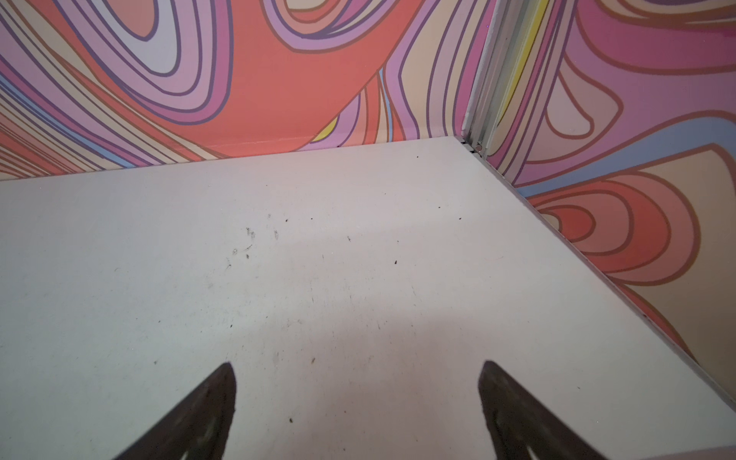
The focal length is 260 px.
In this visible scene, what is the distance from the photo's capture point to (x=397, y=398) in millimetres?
159

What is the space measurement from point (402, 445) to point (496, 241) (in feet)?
0.61

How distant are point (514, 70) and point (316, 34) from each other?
0.28 meters

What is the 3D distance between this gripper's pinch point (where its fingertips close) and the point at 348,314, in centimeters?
10.6

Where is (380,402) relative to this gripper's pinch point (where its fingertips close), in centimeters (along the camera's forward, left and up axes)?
(6.3, -1.8, -4.9)

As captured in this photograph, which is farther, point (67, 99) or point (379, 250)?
point (67, 99)

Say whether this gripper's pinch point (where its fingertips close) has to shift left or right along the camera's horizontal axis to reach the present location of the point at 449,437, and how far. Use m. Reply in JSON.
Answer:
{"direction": "right", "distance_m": 0.056}

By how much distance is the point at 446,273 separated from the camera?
22.4 centimetres

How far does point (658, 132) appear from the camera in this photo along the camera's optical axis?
21.9 centimetres

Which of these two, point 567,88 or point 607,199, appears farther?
point 567,88

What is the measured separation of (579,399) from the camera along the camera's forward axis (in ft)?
0.52

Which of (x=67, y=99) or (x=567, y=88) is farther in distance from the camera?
(x=67, y=99)

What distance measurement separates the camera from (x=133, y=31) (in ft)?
0.99

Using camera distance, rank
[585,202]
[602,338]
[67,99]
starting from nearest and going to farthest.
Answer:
[602,338]
[585,202]
[67,99]

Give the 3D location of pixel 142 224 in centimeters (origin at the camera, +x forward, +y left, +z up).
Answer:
(27.5, 22.5, 0.5)

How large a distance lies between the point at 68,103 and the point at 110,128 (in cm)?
4.5

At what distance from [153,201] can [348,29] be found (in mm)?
313

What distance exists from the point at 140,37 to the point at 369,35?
27.8cm

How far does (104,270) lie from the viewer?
0.761 ft

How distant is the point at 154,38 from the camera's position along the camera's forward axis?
0.31 meters

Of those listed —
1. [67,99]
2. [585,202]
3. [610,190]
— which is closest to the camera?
[610,190]

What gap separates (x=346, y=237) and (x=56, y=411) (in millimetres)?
224

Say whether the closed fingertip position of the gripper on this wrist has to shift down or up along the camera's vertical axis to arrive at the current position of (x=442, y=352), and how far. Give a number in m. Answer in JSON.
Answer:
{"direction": "down", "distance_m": 0.030}

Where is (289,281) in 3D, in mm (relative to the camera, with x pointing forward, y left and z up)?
(221, 54, -42)

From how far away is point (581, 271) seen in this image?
223 millimetres

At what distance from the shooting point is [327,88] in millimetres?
371

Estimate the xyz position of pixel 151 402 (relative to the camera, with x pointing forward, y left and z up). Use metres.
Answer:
(0.159, 0.124, -0.101)
